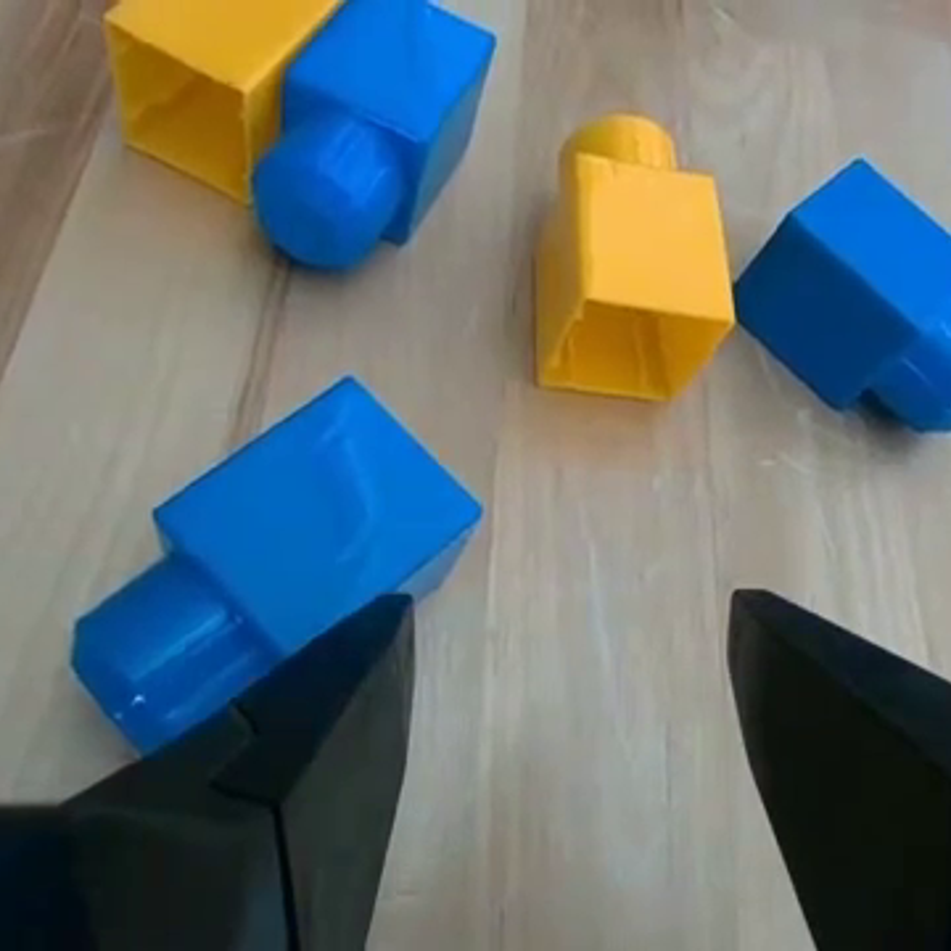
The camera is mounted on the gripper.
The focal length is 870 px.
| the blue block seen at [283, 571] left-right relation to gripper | left |
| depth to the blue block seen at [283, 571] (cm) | 12.2 |
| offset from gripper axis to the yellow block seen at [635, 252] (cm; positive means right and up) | (1.7, 3.9) |
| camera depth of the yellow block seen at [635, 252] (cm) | 16.3 |
